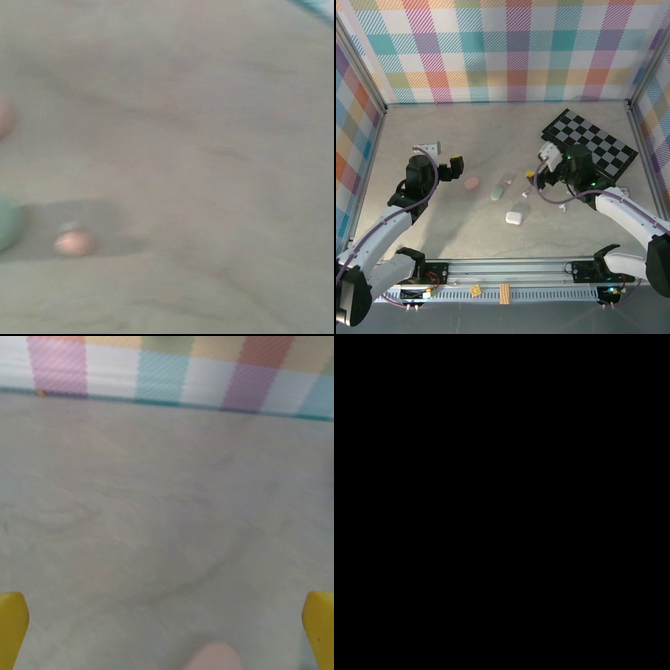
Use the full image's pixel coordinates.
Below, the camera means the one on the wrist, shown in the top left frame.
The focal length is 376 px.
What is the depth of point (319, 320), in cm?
26.2
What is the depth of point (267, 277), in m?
0.277
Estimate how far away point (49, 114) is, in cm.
34.2
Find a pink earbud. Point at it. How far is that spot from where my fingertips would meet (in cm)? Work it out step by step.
Where the fingertips would meet: at (165, 295), depth: about 9.3 cm
Pink earbud: at (74, 241), depth: about 26.3 cm
Forward = object depth - fingertip depth = 26.3 - 9.3 = 17.0 cm
Right of the fingertips: about -6.1 cm
Down from the fingertips: about 2.7 cm
Straight-line distance = sqrt(forward^2 + right^2 + down^2) = sqrt(17.0^2 + (-6.1)^2 + 2.7^2) = 18.3 cm
